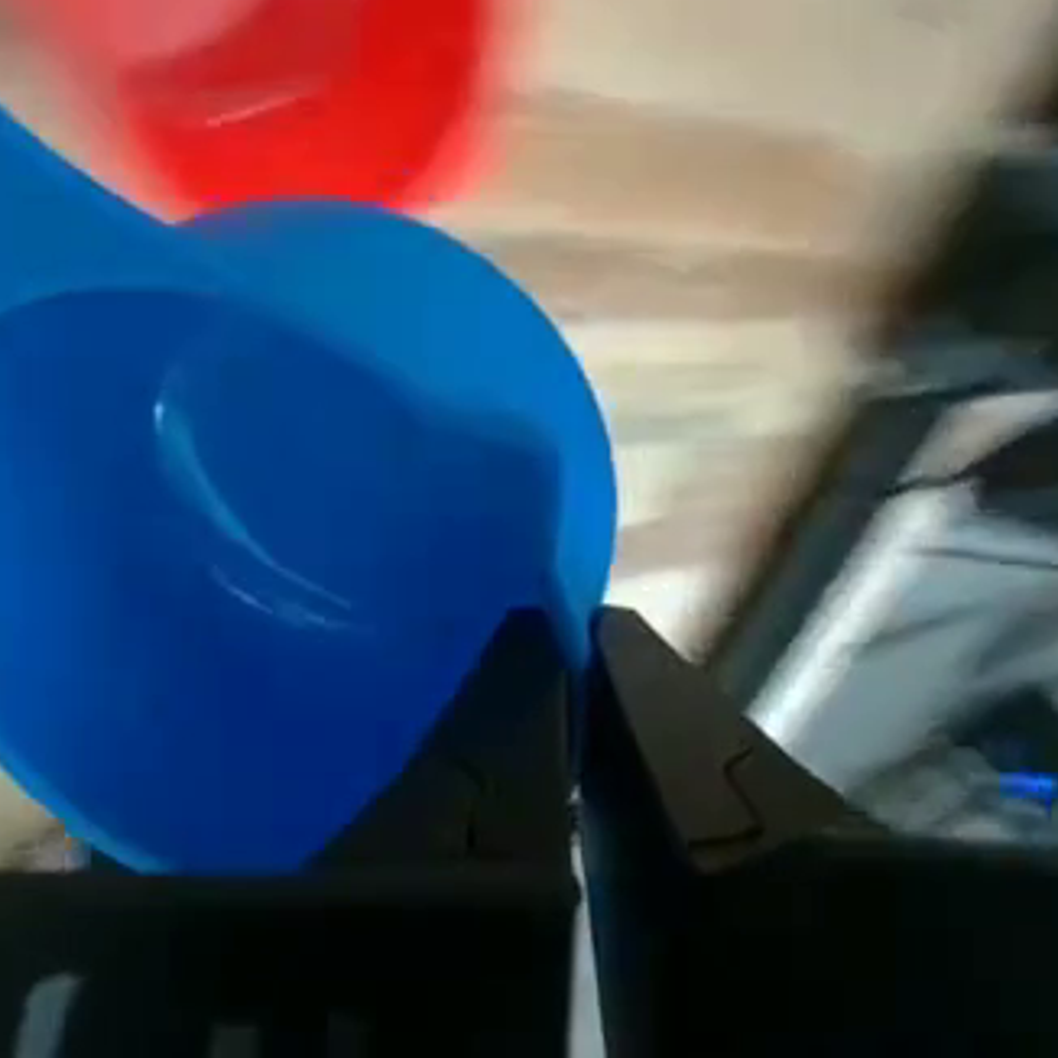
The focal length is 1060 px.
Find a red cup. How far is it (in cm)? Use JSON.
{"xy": [267, 17], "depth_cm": 23.2}
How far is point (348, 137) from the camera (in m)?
0.239
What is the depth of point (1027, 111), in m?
0.416
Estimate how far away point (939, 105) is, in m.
0.382
